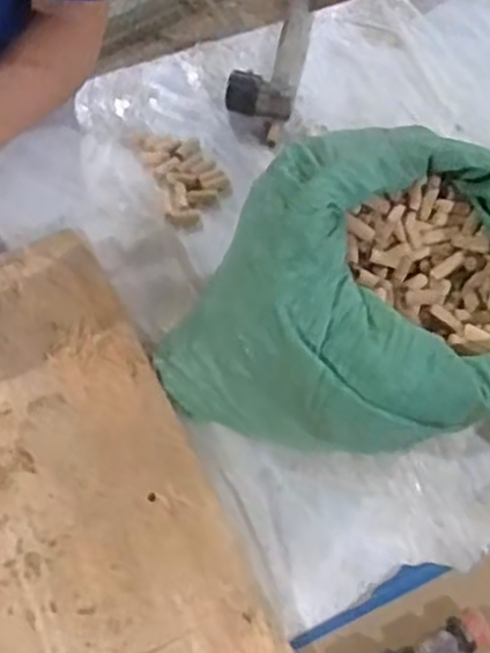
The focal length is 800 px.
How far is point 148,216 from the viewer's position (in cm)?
92.4

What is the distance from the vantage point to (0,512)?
729 millimetres

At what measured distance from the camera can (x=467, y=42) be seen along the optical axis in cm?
108.2

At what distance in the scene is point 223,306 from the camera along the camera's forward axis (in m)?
0.744

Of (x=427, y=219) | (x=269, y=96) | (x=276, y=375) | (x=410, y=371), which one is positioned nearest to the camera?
(x=410, y=371)

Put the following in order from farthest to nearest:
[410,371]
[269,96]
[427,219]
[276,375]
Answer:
1. [269,96]
2. [427,219]
3. [276,375]
4. [410,371]

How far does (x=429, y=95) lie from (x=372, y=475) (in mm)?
513

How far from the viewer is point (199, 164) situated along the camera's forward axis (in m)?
0.962

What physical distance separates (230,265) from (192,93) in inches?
14.20

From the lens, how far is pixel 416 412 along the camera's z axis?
2.038 feet

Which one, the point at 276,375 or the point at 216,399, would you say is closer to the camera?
the point at 276,375

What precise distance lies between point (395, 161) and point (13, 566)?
0.490m

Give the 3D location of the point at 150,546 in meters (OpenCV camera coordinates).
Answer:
(-0.086, 0.200, 0.719)

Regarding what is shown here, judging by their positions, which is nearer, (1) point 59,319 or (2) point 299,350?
(2) point 299,350

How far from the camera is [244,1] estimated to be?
2270 mm

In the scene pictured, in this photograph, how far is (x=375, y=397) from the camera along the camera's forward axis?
617 millimetres

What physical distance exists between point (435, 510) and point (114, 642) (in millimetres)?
327

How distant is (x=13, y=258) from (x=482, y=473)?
0.534 meters

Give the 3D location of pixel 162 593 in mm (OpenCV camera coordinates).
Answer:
(-74, 237, 700)

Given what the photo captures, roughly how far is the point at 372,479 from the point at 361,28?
62.7 cm

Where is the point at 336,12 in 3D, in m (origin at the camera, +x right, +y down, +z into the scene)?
(0.125, -0.423, 1.110)

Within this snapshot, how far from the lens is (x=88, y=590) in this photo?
2.295 ft

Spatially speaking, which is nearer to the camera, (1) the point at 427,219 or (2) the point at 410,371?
(2) the point at 410,371
